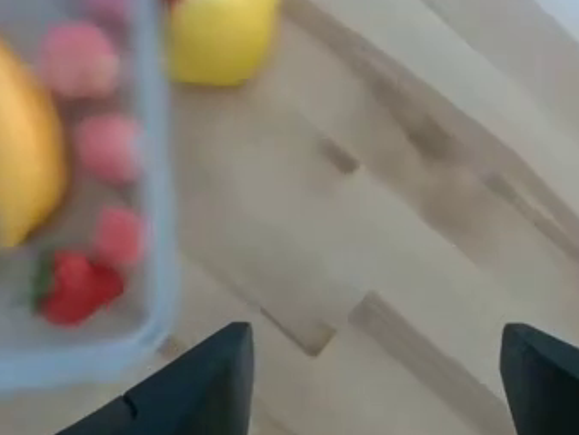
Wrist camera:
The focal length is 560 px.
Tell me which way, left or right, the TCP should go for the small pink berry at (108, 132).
left
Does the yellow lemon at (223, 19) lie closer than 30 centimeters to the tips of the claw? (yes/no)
yes
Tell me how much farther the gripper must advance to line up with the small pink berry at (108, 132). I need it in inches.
6.5 inches
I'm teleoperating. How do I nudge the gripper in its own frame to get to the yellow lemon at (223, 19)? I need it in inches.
2.4 inches left, 2.6 inches up and 6.5 inches forward
